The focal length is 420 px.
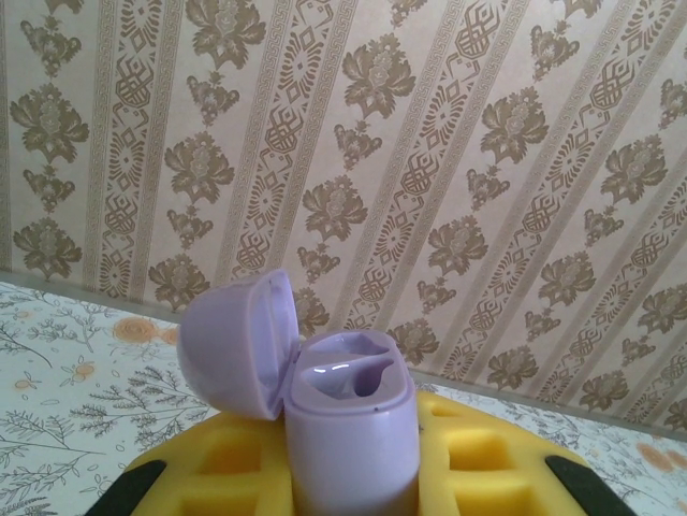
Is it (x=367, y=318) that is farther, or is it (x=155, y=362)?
(x=367, y=318)

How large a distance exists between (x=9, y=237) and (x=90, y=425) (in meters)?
0.260

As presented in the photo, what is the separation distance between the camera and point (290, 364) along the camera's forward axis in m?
0.077

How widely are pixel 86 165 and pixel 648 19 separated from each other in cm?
54.3

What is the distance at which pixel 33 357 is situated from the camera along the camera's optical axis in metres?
0.351

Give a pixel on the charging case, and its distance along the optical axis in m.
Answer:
(349, 414), 0.057 m

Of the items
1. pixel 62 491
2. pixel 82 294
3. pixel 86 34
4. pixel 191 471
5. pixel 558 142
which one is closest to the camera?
pixel 191 471

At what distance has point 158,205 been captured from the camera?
1.421 feet

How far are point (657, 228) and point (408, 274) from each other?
0.280 meters

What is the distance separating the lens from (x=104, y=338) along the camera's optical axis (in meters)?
0.394

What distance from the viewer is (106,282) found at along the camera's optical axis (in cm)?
47.1

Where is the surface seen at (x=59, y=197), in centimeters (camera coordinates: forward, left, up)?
(42.6, 29.6, 6.3)

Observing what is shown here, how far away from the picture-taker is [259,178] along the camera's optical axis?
42.4cm

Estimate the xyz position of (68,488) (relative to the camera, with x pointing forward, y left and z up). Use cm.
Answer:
(27.2, 18.3, -15.1)

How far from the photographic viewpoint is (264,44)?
37.0cm

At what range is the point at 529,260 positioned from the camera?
18.58 inches

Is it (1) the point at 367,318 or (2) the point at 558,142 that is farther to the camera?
(1) the point at 367,318

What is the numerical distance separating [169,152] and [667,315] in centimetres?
60.4
